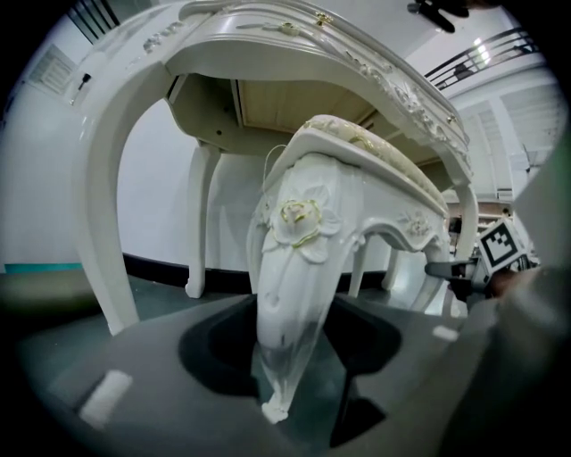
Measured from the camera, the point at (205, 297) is 43 cm away.
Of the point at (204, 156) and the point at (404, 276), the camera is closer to the point at (204, 156).
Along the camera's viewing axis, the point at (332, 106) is 25 cm out.
